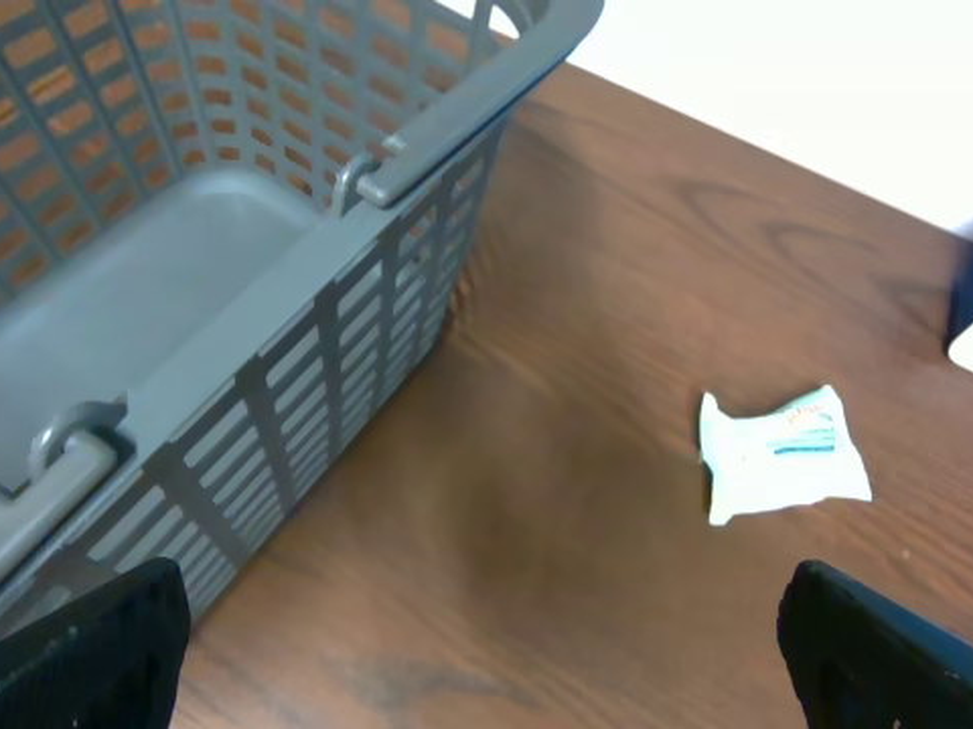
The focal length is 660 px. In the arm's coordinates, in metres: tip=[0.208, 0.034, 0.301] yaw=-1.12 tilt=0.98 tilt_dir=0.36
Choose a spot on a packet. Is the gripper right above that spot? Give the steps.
Packet: pixel (783, 458)
Where the gripper would land: (400, 703)
Gap right in the image ~ 0.240 m
Gap up in the image ~ 0.145 m
Image right, in the arm's axes = (cos(yaw), sin(yaw)) = (cos(-1.12), sin(-1.12)) = (0.436, -0.900)
Image up, in the arm's axes = (-sin(yaw), cos(yaw)) = (0.900, 0.436)
Move = gap right * image right + gap up * image up = 0.240 * (0.436, -0.900) + 0.145 * (0.900, 0.436) = (0.235, -0.153) m
New position = tip + move = (0.208, 0.034) + (0.235, -0.153) = (0.443, -0.119) m
Length of the move = sqrt(0.235**2 + (-0.153)**2) = 0.280 m
Lined up (within 0.02 m)? 0.280 >= 0.02, so no
